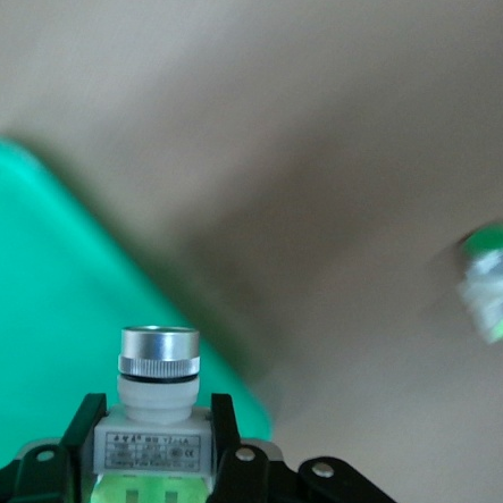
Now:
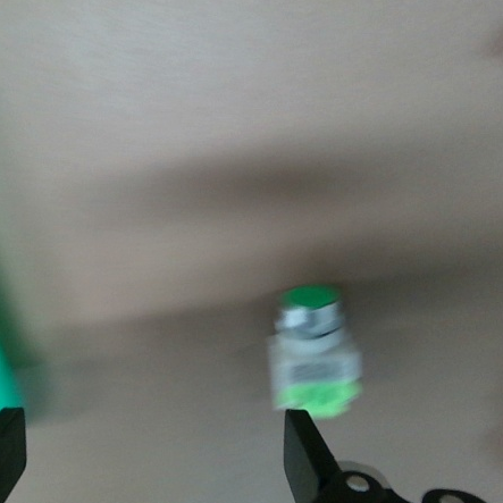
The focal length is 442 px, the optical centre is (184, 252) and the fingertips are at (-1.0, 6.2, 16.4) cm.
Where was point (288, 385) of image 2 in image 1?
[501, 319]
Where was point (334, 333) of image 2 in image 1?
out of view
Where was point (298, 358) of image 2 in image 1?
[502, 295]
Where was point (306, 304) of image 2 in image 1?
[495, 247]
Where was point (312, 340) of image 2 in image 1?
out of view
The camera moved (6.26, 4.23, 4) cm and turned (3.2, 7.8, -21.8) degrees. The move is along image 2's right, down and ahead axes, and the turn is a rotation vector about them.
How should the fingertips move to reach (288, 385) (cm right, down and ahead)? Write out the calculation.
Same point in image 1: (501, 319)
Lens distortion: small
With the camera's turn undone = (501, 319) rotated by (-3.2, -7.8, 21.8) degrees = (375, 434)
Shift in x = 375 - 288 = 87 px
Pixels from centre = 375 - 184 = 191 px
Depth = (focal length × move right - pixels from centre × move ahead) / shift = (442 × 6.26 - 191 × 4) / 87 = (2766.92 - 764) / 87 = 2002.92 / 87 = 23.0 cm
Right of the camera = (x - centre x) × depth / focal length = (288 - 184) × 23.0 / 442 = 5.4 cm
Down from the camera = (y - centre y) × depth / focal length = (385 - 252) × 23.0 / 442 = 6.9 cm
Offset = (right, down, depth) - fingertips = (5.4, 6.9, 23.0) - (-1.0, 6.2, 16.4) = (6.4, 0.7, 6.6) cm
Is that point where the fingertips would close? no
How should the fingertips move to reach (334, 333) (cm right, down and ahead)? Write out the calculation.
Same point in image 1: out of view, so can't triangulate
Estimated depth ≈ 22.1 cm
Right of the camera = (x - centre x) × depth / focal length = (334 - 184) × 22.1 / 442 = 7.5 cm
Down from the camera = (y - centre y) × depth / focal length = (333 - 252) × 22.1 / 442 = 4.1 cm
Offset = (right, down, depth) - fingertips = (7.5, 4.1, 22.1) - (-1.0, 6.2, 16.4) = (8.5, -2.1, 5.7) cm
Is that point where the fingertips would close? no
